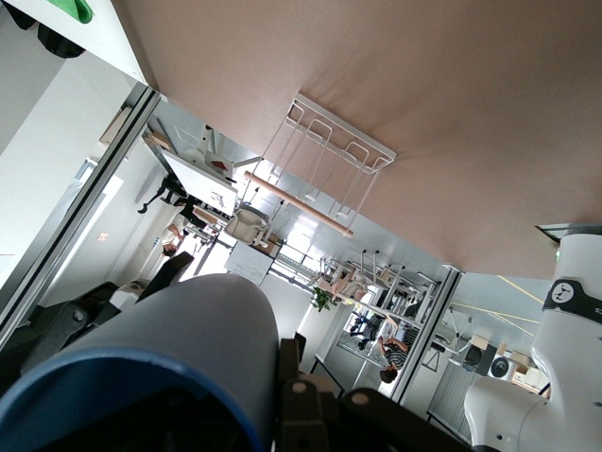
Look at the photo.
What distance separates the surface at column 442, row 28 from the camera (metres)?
About 0.395 metres.
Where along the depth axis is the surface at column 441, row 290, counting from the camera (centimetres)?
About 134.3 centimetres.
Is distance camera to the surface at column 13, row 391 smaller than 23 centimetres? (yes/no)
Yes.
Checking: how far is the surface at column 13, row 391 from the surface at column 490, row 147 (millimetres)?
About 598 millimetres.
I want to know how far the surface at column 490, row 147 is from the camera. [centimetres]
About 54.5 centimetres.
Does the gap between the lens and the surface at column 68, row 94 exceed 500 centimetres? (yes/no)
No.
